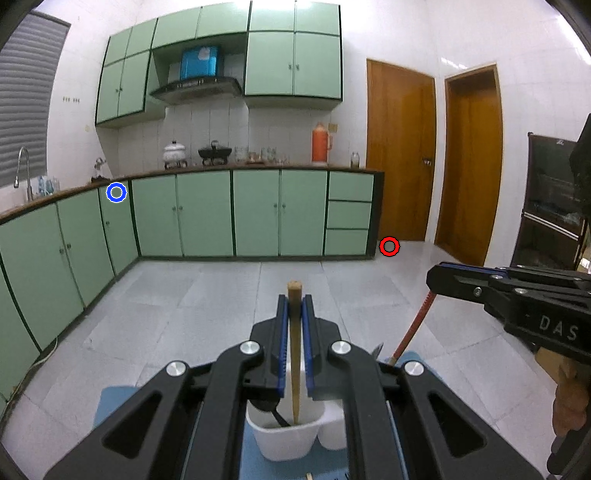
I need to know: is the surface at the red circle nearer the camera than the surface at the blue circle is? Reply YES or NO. NO
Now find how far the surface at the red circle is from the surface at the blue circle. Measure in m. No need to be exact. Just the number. 2.6
